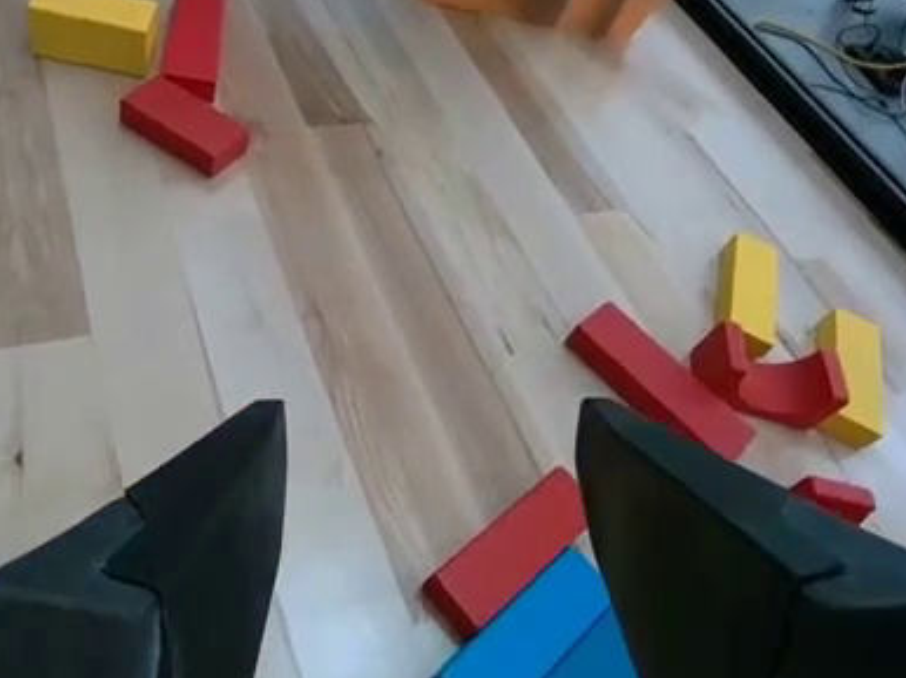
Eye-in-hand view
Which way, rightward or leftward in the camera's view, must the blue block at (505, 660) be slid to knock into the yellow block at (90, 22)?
leftward
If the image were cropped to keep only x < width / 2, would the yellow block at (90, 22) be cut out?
no
